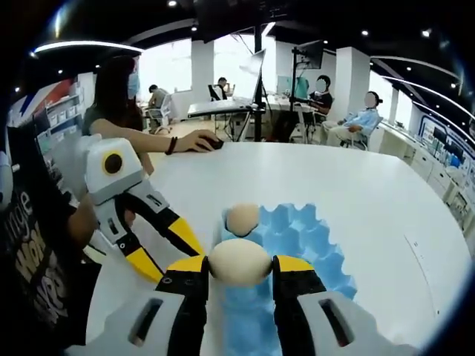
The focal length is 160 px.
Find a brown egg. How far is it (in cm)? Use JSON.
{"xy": [243, 215], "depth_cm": 19.4}
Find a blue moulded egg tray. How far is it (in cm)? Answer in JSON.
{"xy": [289, 231], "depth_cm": 18.7}
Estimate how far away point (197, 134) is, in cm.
46.5
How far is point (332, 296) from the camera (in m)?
0.047
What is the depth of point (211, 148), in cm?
46.6
